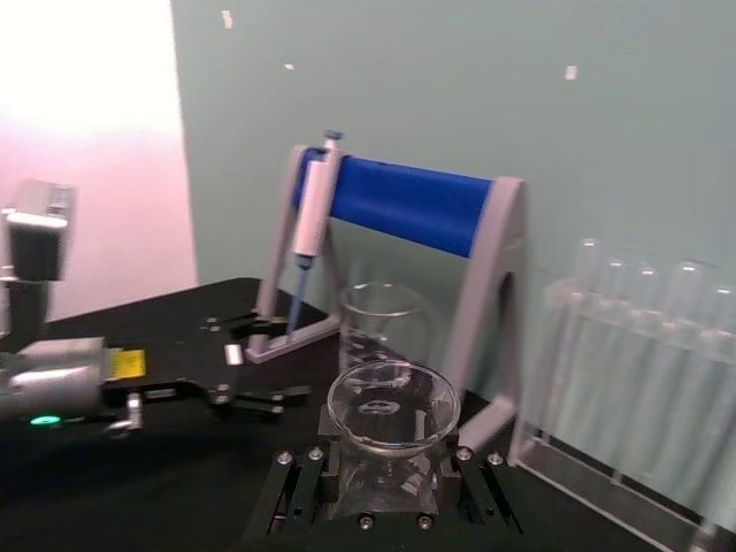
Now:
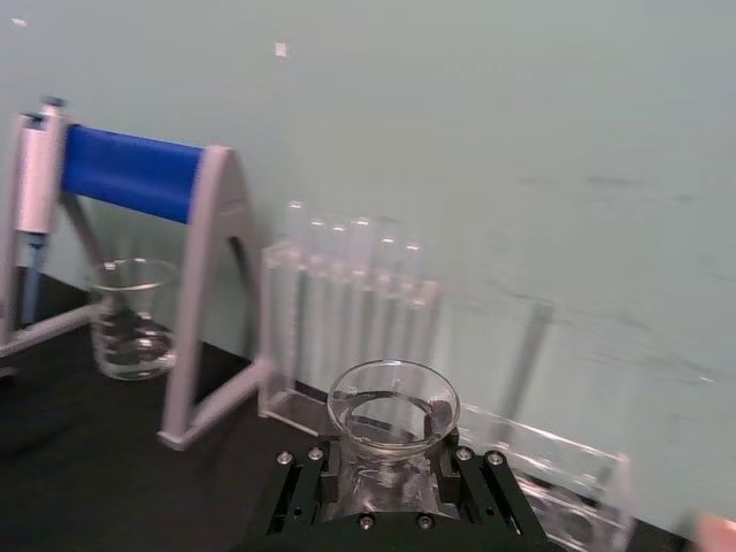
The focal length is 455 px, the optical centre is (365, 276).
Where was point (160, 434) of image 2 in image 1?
hidden
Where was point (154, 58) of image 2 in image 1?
[417, 89]
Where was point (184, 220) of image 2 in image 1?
[464, 251]
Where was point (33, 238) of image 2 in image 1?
[303, 260]
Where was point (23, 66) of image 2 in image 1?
[287, 104]
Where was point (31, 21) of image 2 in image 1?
[302, 64]
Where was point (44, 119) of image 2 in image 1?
[326, 151]
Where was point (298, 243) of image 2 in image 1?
[584, 285]
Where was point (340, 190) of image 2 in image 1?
[631, 225]
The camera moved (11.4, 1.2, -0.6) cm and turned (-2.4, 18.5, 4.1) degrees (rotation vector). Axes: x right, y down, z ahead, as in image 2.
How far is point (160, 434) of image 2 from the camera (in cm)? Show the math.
Match in image 1: hidden, so can't triangulate
Depth ≈ 42.3 cm
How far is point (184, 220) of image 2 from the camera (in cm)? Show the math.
Match in image 1: (464, 251)
Lens distortion: small
With the camera's turn undone = (464, 251) rotated by (2.4, -18.5, -4.1) degrees = (313, 231)
Disparity in x = 313 − 184 = 129 px
Pixels from centre = 313 − 365 = -52 px
Depth = (focal length × move right − pixels from centre × move ahead) / disparity = (455 × 11.4 − (-52) × (-0.6)) / 129 = (5187 − 31.2) / 129 = 5155.8 / 129 = 40.0 cm
